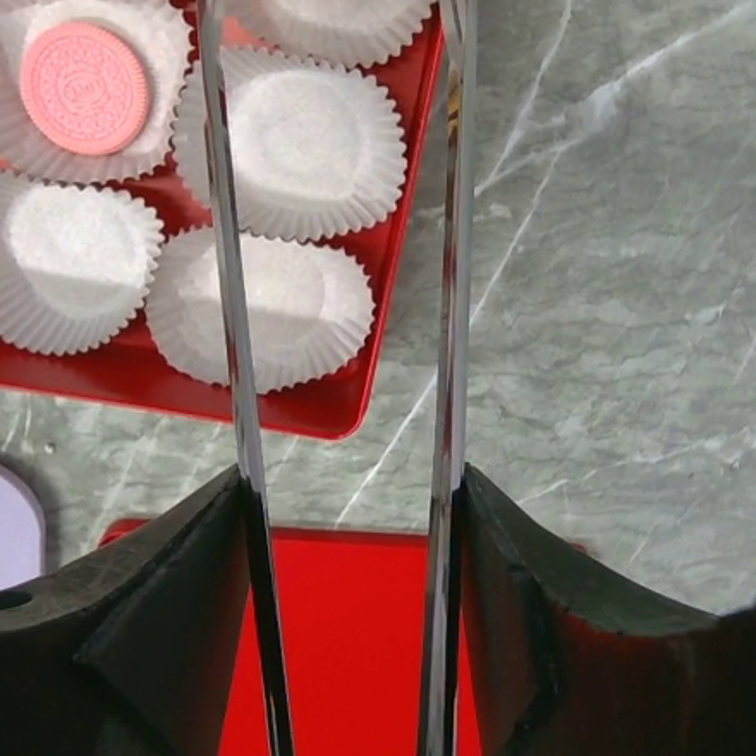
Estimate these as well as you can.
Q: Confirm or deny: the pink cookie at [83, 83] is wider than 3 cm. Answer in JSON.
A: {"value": true}
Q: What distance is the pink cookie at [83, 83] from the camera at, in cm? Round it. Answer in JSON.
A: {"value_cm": 24}
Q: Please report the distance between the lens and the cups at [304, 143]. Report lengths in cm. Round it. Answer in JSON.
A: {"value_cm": 25}
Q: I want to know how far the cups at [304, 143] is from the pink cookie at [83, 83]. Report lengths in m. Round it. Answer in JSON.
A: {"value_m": 0.08}
